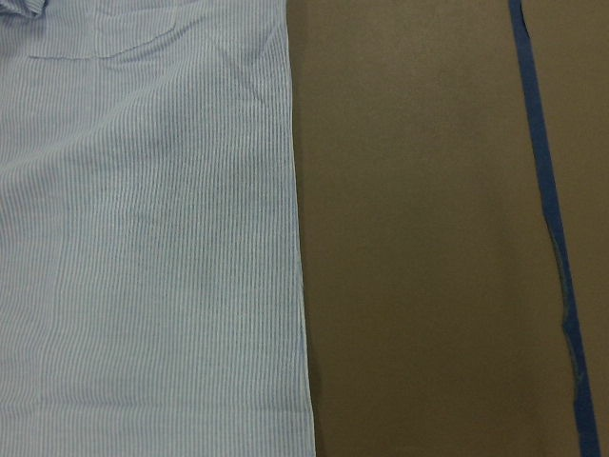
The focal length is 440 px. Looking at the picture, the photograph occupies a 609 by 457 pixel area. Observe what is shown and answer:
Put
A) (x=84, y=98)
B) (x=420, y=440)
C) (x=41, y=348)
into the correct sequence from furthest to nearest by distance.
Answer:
(x=84, y=98) > (x=41, y=348) > (x=420, y=440)

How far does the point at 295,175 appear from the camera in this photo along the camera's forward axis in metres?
0.280

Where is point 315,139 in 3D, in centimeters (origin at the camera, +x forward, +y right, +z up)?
(28.5, 0.6, 5.7)

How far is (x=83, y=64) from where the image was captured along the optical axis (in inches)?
12.34

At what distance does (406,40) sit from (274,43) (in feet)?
0.293

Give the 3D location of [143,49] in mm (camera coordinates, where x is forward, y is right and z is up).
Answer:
(310, -115, 125)

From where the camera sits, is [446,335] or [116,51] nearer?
[446,335]

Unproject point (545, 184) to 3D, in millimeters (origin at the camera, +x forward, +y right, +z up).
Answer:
(263, 144, 26)

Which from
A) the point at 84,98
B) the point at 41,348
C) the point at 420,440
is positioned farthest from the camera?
the point at 84,98

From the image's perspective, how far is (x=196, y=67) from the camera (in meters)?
0.300

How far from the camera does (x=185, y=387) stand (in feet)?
0.835

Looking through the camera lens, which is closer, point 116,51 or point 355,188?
point 355,188

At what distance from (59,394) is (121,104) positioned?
0.188 m

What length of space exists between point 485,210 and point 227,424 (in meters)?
0.194

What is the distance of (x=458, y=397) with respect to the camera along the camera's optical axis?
241 millimetres

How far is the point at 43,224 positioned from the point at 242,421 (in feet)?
0.583

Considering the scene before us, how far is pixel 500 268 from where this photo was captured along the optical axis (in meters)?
0.254

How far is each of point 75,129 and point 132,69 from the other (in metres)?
0.057

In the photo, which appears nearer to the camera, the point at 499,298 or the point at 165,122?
the point at 499,298

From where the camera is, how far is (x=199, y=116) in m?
0.292

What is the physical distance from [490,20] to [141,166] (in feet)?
0.821

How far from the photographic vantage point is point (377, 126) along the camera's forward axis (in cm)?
28.3

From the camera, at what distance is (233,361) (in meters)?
0.256
